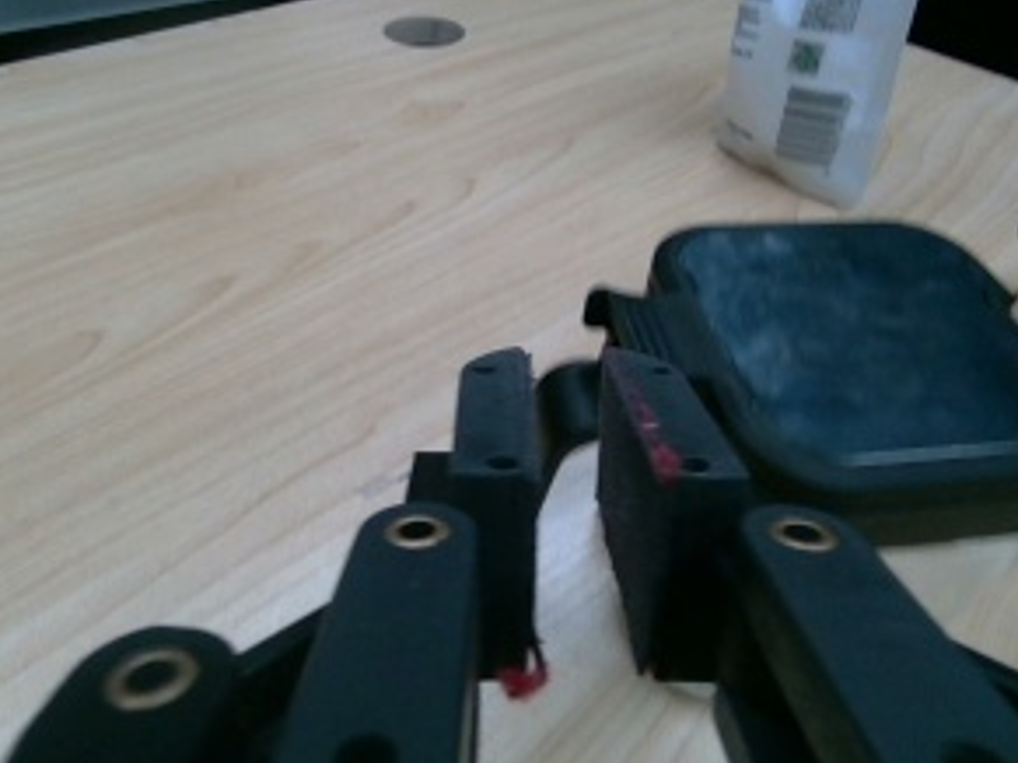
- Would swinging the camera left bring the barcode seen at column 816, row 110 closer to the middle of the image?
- no
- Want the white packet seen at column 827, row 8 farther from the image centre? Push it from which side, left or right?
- left
